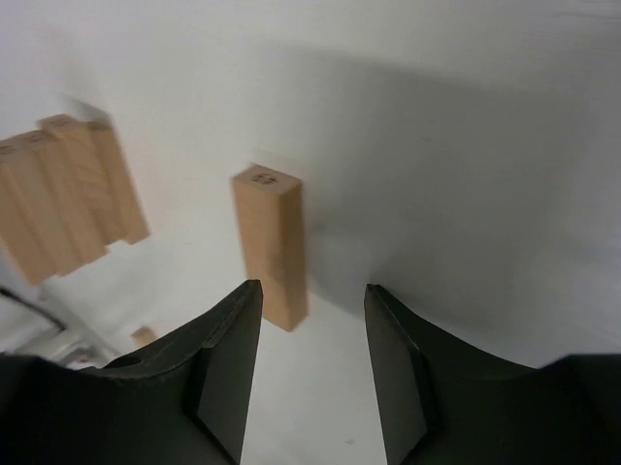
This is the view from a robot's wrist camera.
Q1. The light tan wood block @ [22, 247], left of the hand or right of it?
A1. left

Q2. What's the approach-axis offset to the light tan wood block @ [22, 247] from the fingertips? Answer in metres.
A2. around 0.045 m

